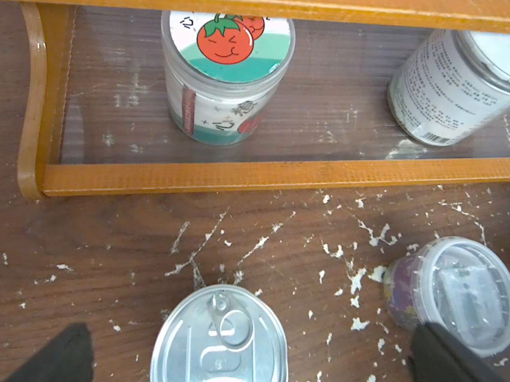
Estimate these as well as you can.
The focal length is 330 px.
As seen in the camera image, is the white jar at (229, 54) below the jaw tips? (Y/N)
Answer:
N
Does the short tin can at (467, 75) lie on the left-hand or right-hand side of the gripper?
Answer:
right
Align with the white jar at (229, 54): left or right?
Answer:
left
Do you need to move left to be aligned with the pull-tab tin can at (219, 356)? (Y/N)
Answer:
Y
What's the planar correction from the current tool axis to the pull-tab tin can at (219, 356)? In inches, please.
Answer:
left by 0.6; down by 3.5
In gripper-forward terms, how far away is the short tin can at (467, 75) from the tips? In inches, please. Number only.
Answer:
6.7
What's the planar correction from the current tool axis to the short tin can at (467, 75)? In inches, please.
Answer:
right by 6.1; up by 1.1
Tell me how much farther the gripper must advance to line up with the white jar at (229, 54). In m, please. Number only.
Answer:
0.139
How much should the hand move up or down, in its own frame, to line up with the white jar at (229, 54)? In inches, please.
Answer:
up by 1.8
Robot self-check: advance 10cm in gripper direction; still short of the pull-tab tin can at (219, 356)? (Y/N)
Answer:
N
